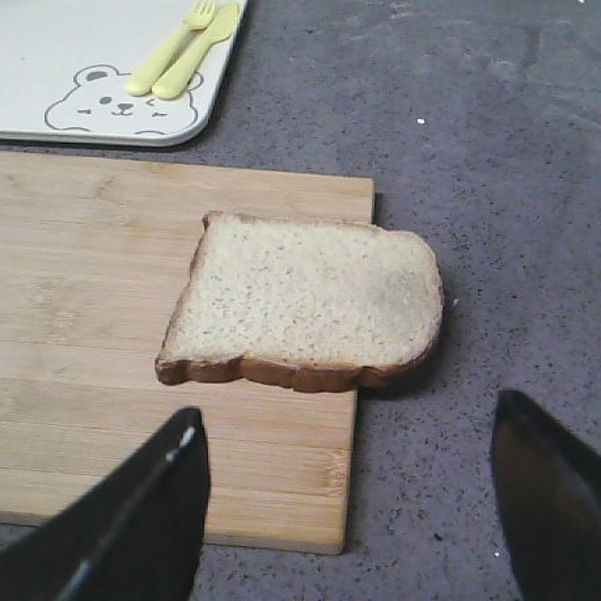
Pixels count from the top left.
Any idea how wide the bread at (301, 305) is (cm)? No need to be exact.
I'd say 13 centimeters.
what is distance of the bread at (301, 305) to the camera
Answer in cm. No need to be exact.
The camera is 33 centimeters from the bread at (301, 305).
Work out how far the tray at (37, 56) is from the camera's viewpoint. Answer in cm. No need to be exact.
Approximately 55 centimeters.
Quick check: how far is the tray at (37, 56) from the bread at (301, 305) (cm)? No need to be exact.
Estimated: 38 centimeters.
